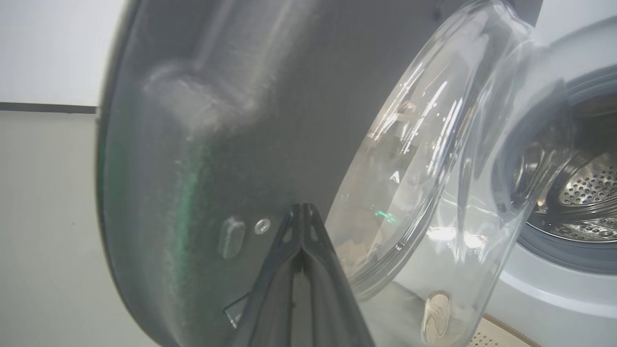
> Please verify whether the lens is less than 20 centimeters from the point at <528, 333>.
no
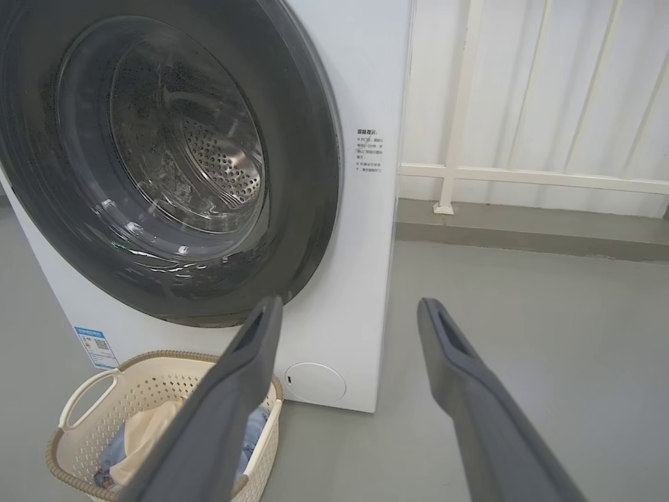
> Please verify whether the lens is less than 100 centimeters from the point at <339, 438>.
yes
